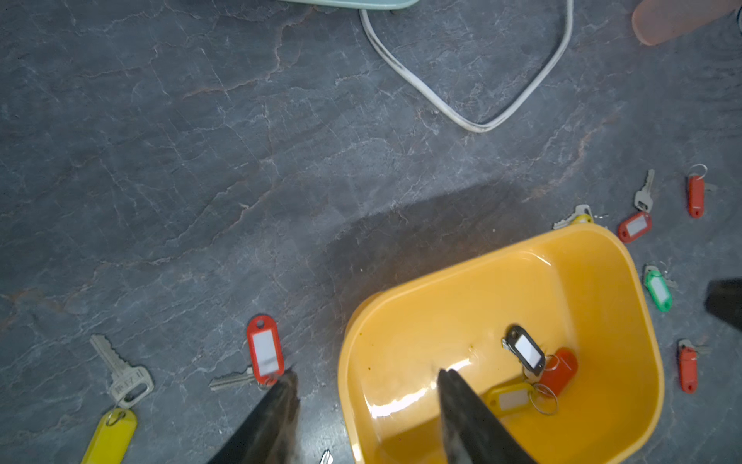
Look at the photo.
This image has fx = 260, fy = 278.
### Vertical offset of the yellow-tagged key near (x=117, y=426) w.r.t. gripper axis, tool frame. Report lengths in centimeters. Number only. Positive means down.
10.1

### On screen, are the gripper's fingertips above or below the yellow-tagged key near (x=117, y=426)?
above

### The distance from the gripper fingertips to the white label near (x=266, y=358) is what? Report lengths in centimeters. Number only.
13.5

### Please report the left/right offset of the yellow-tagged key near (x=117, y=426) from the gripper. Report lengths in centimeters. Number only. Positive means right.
-17.2

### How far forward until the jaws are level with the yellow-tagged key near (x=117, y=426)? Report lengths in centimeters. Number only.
4.0

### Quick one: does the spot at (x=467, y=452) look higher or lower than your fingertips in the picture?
lower

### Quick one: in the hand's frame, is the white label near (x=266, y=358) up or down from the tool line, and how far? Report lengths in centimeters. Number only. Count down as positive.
8.1

